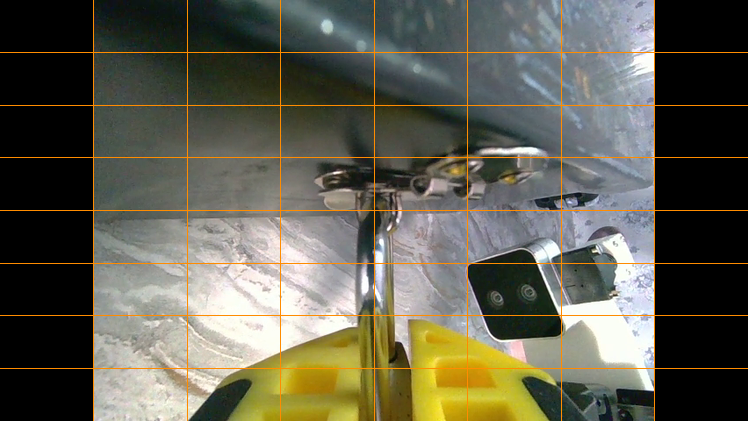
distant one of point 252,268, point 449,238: Point 449,238
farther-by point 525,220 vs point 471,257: 120 millimeters
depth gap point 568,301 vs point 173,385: 59 millimeters
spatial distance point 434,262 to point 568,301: 76 millimeters
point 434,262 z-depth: 207 millimeters
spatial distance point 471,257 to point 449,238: 34 millimeters
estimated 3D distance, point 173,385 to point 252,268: 38 millimeters
